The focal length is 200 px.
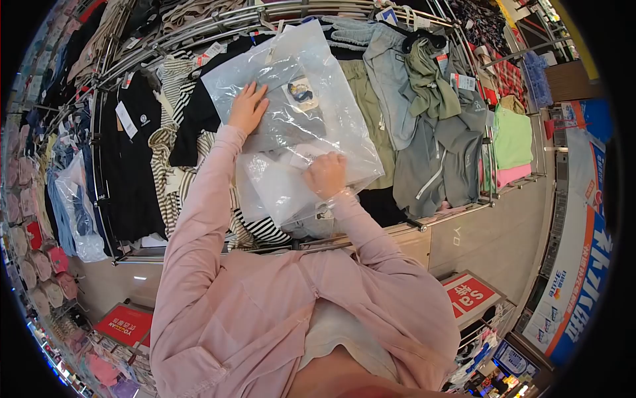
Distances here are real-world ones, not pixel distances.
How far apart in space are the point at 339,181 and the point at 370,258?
0.19 metres

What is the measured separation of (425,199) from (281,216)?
469 millimetres

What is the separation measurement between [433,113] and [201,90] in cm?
65.4

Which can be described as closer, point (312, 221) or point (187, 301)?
point (187, 301)

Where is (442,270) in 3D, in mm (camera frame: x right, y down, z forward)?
(1298, 801, 1532)

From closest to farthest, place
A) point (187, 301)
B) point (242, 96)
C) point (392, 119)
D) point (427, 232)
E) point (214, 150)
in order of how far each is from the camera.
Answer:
point (187, 301)
point (214, 150)
point (242, 96)
point (392, 119)
point (427, 232)

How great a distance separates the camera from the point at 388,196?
0.61 metres

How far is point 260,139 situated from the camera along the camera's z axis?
17.27 inches

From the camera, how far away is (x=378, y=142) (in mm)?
596

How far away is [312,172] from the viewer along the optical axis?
45.9 centimetres

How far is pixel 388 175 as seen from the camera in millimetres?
613

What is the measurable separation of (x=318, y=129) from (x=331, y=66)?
16.6 centimetres

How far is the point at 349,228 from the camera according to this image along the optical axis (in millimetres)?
455

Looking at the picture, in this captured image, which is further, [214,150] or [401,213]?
[401,213]

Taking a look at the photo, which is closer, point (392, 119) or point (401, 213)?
point (392, 119)

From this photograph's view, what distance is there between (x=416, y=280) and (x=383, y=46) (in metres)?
0.61

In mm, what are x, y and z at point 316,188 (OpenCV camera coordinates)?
(19, 3, 456)

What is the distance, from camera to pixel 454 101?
435 mm

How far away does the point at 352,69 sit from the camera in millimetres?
507

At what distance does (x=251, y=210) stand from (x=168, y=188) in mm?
299

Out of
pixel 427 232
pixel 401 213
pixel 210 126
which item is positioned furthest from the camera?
pixel 427 232

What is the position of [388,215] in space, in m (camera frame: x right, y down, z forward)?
(0.261, 0.090, 0.619)

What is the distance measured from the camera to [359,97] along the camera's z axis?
53.4 cm
